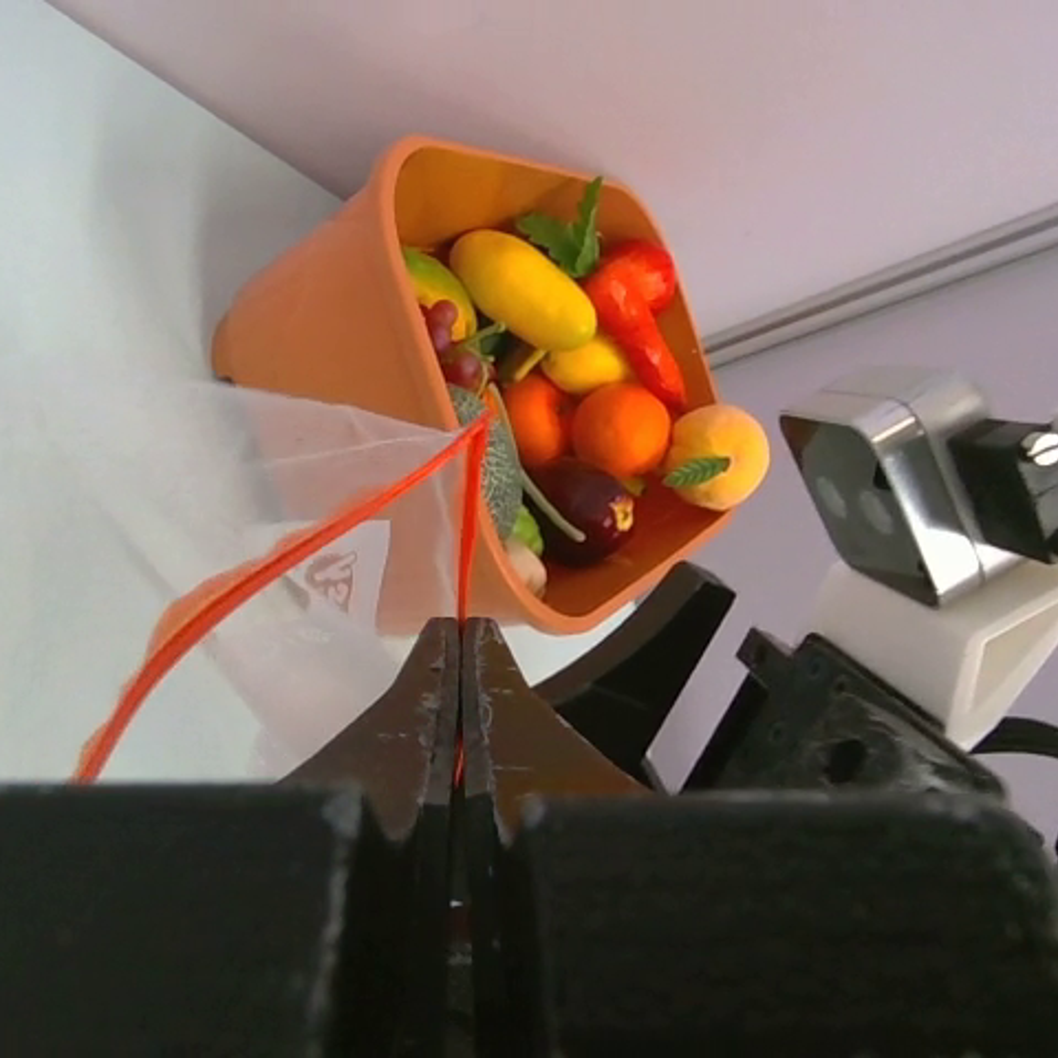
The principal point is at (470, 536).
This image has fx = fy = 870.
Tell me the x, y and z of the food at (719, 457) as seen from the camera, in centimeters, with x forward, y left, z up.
(63.4, -18.7, 4.7)
